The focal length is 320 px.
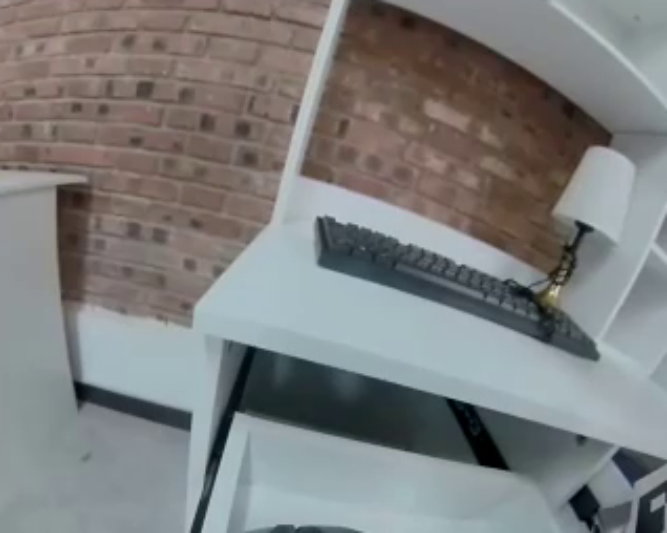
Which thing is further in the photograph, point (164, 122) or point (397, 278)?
point (164, 122)

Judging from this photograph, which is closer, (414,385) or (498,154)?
(414,385)

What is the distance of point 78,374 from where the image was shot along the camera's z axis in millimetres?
810

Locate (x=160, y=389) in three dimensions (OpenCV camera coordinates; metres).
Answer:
(-0.545, 0.361, 0.852)

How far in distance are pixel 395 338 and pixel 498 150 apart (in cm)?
78.1

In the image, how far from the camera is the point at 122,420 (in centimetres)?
82.8

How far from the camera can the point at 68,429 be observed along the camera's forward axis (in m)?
0.71

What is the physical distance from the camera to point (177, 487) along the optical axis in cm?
68.0

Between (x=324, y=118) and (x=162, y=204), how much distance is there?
440 millimetres

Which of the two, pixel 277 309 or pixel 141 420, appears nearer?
pixel 277 309

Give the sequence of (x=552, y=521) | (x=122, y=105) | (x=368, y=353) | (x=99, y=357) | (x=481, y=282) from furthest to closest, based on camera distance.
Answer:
(x=99, y=357) → (x=122, y=105) → (x=481, y=282) → (x=552, y=521) → (x=368, y=353)

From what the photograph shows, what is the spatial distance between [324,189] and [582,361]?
566mm

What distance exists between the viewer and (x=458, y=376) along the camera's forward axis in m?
0.18

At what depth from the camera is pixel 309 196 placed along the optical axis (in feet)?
2.34

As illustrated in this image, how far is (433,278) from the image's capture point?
1.128 ft

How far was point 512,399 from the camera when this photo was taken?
0.599 feet

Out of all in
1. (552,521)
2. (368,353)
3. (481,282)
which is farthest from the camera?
(481,282)

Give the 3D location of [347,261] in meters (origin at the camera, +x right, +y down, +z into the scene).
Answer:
(0.013, -0.005, 0.318)

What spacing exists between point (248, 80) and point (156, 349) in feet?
2.47

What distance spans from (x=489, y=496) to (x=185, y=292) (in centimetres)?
83.1

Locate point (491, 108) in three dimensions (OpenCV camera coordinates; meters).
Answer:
(0.383, -0.402, 0.766)

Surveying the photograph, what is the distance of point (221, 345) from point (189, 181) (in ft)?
2.29

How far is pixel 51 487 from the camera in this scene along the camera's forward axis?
51.8cm
